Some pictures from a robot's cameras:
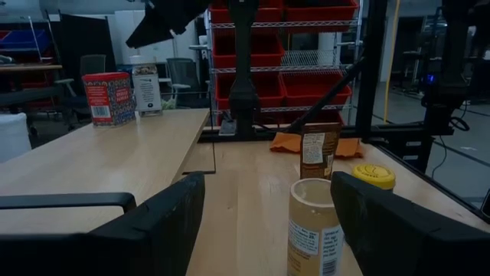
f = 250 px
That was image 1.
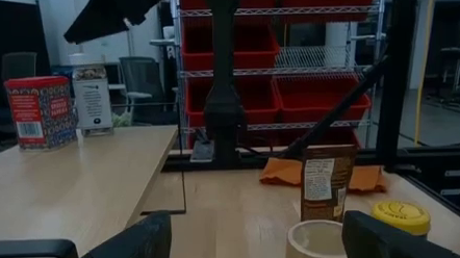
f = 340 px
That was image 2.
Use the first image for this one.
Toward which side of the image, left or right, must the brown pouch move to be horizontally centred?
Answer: left
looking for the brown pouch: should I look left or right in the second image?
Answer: right
